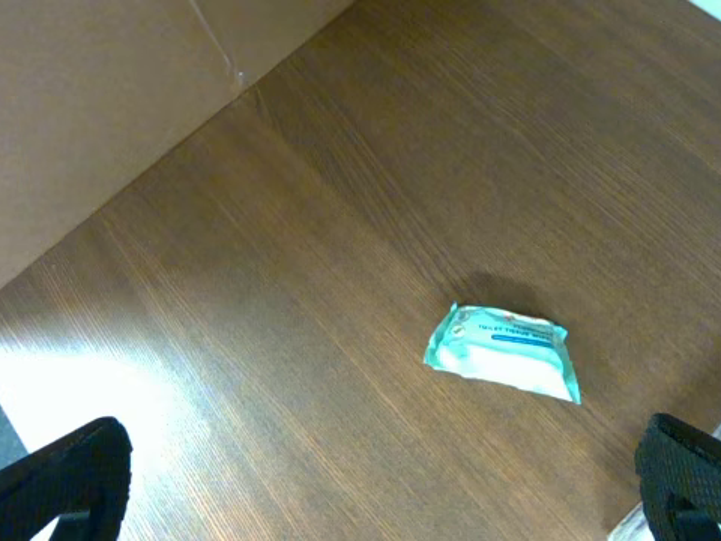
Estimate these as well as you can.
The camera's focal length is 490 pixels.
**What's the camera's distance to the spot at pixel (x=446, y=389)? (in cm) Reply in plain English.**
The spot at pixel (x=446, y=389) has a depth from the camera of 42.5 centimetres.

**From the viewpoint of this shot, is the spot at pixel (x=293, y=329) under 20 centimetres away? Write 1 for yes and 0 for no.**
0

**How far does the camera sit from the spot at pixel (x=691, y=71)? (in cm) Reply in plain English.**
The distance from the camera to the spot at pixel (x=691, y=71) is 47.1 centimetres.

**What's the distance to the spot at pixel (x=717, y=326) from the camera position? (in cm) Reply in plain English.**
The range from the camera to the spot at pixel (x=717, y=326) is 39.8 centimetres.

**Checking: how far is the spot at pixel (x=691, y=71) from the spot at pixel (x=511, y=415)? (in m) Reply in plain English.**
The estimated distance from the spot at pixel (x=511, y=415) to the spot at pixel (x=691, y=71) is 0.397 metres.

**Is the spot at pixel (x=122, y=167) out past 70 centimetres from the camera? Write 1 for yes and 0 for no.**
0

